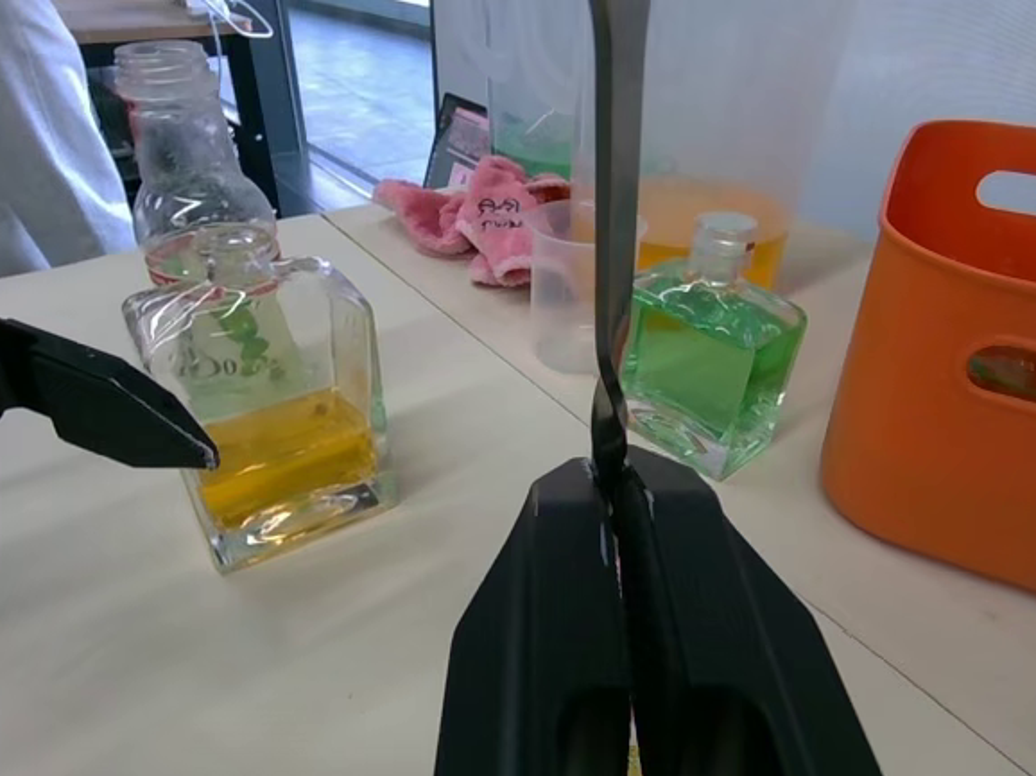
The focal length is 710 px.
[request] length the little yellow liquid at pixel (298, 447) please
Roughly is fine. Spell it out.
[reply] Seven centimetres
